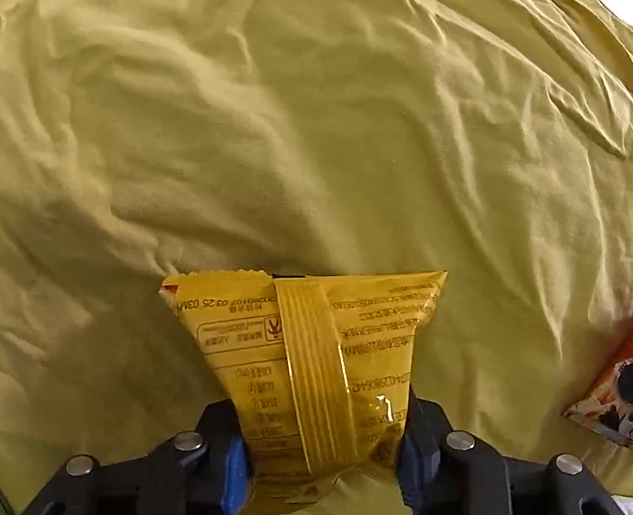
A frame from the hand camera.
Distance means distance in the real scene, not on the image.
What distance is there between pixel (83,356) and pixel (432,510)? 14.5 cm
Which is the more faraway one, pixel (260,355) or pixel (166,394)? pixel (166,394)
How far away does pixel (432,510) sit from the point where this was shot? 6.6 cm
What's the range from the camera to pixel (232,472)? 7.5 cm
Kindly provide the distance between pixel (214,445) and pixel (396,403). 4.8 cm
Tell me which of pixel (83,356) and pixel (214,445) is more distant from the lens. pixel (83,356)
